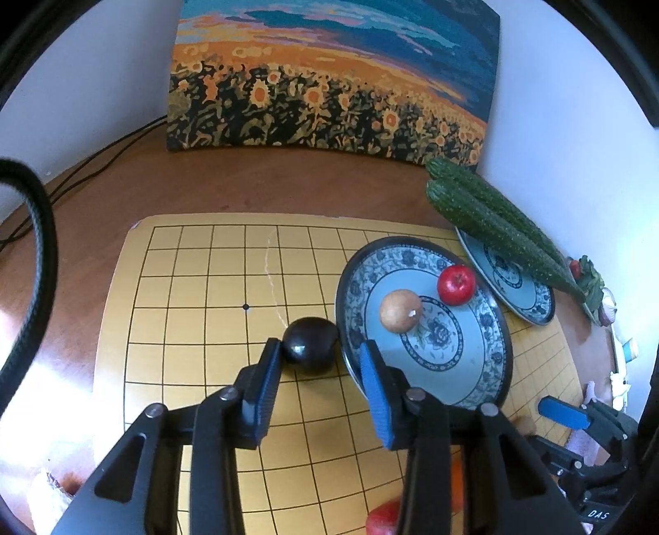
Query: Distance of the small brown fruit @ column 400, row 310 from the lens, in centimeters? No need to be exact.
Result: Its depth is about 13 cm.
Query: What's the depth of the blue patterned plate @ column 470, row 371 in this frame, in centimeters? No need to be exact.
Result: I'd estimate 14 cm.
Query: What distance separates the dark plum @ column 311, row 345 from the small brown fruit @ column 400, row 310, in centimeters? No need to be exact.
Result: ~5 cm
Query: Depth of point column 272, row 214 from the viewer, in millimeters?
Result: It's roughly 189 mm from the lens.
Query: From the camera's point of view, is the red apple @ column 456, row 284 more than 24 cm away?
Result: no
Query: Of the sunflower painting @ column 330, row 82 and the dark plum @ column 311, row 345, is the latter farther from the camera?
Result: no
